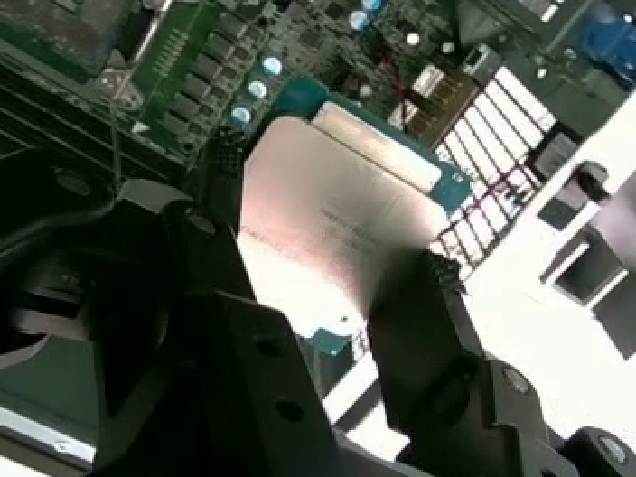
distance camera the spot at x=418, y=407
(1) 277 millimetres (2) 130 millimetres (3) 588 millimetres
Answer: 2
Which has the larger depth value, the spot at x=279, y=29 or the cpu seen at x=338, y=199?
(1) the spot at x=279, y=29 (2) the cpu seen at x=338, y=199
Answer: 1
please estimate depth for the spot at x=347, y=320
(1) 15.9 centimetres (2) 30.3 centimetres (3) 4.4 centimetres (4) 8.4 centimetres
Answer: 1
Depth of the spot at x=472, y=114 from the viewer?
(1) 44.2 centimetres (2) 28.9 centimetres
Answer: 2
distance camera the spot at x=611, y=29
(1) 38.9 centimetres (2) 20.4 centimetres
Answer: 2
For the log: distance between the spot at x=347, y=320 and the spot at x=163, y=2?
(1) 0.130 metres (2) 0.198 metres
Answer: 2
